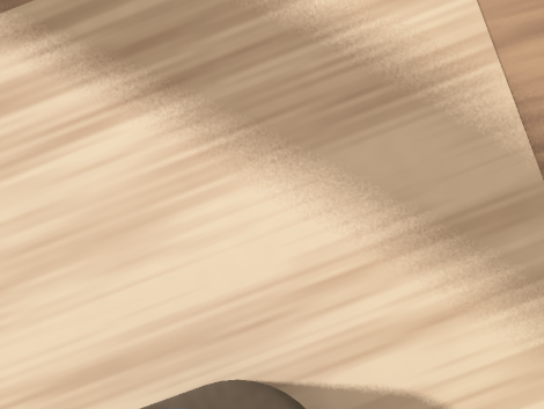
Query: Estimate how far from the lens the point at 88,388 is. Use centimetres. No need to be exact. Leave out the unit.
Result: 27
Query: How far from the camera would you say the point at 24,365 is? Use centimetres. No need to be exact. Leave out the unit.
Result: 27
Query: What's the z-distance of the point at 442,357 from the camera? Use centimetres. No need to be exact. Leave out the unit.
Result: 26
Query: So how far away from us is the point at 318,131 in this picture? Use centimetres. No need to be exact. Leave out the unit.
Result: 26
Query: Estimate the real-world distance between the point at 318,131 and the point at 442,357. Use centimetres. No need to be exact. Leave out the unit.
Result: 8
